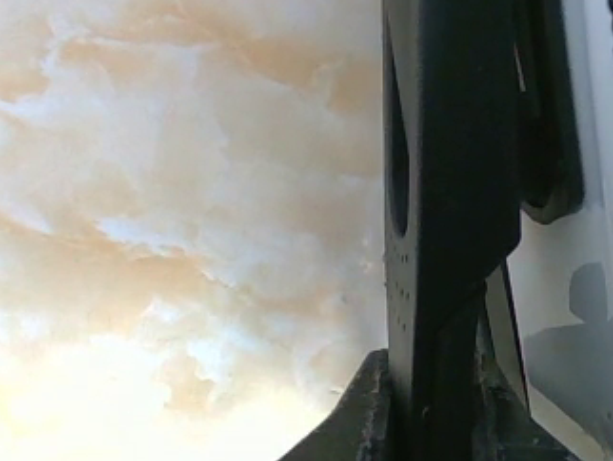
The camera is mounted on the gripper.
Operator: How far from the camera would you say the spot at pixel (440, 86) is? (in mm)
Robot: ~101 mm
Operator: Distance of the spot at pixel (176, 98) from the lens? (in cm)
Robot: ~15.3 cm
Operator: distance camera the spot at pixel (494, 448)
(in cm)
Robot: ~9.2 cm
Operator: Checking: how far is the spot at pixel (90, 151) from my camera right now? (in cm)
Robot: ~15.3 cm
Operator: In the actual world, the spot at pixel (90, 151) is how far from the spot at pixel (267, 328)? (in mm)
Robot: ~53 mm
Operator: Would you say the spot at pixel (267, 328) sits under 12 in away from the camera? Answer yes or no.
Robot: Yes
